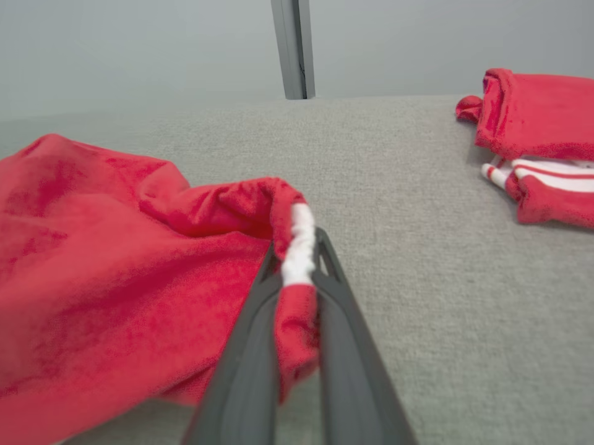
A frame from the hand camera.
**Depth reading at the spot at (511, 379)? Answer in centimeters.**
Approx. 11 cm

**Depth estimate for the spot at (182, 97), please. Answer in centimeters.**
Approx. 67 cm

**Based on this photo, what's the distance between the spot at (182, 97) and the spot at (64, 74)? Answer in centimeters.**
Approx. 29 cm

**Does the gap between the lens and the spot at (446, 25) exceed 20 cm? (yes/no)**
Yes

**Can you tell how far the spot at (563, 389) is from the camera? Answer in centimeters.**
Approx. 11 cm

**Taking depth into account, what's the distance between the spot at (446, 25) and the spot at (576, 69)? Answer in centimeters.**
Approx. 24 cm

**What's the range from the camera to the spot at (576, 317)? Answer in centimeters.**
Approx. 12 cm

